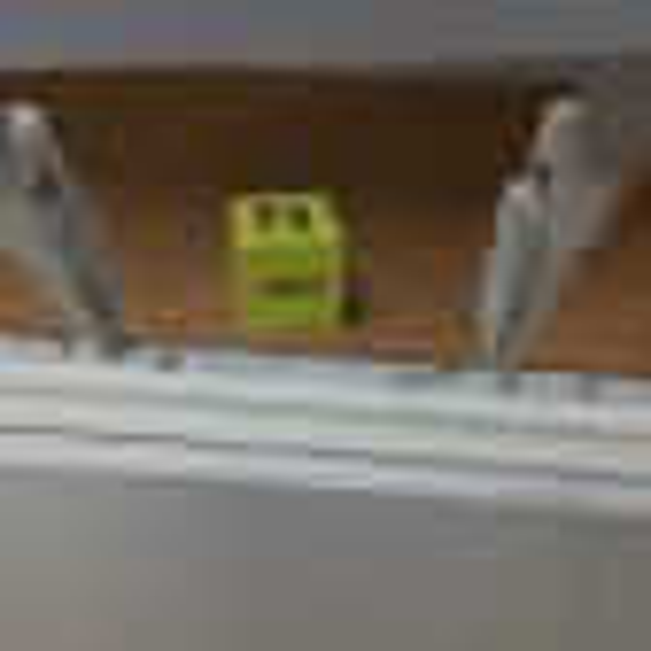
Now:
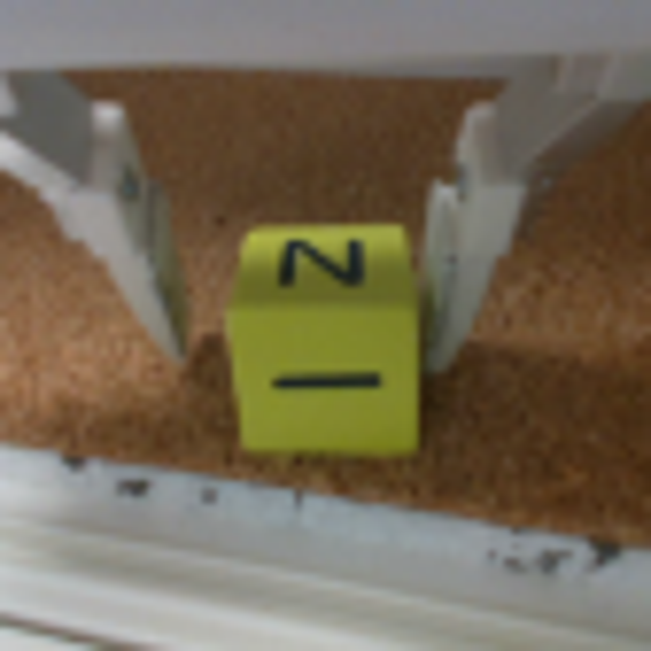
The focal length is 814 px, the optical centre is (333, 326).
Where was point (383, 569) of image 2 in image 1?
[329, 390]
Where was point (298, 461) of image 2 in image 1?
[276, 336]
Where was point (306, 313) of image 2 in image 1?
[280, 247]
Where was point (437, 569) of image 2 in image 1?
[359, 388]
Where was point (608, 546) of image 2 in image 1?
[448, 367]
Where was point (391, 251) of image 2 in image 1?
[320, 210]
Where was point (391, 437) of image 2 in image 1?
[327, 319]
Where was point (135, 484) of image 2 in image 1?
[171, 358]
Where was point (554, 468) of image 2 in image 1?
[418, 331]
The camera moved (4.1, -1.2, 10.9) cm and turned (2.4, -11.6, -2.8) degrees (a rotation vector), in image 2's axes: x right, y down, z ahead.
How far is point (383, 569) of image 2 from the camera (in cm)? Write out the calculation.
Same point in image 1: (329, 390)
Lens distortion: small
Corrected for the turn = (329, 390) rotated by (-2.4, 11.6, 2.8) degrees = (492, 430)
Parallax in y = 430 - 569 = -139 px
Pixels from centre = 430 - 326 = 104 px
Depth = (focal length * move down - pixels from centre * move ahead) / parallax = (814 * (-1.2) - 104 * 10.9) / (-139) = (-976.8 - 1133.6) / (-139) = -2110.4 / (-139) = 15.2 cm
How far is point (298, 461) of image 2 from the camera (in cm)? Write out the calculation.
Same point in image 1: (276, 336)
Lens distortion: small
Corrected for the turn = (276, 336) rotated by (-2.4, 11.6, 2.8) degrees = (440, 372)
Parallax in x = 440 - 298 = 142 px
Pixels from centre = 440 - 333 = 107 px
Depth = (focal length * move right - pixels from centre * move ahead) / parallax = (814 * 4.1 - 107 * 10.9) / 142 = (3337.4 - 1166.3) / 142 = 2171.1 / 142 = 15.3 cm
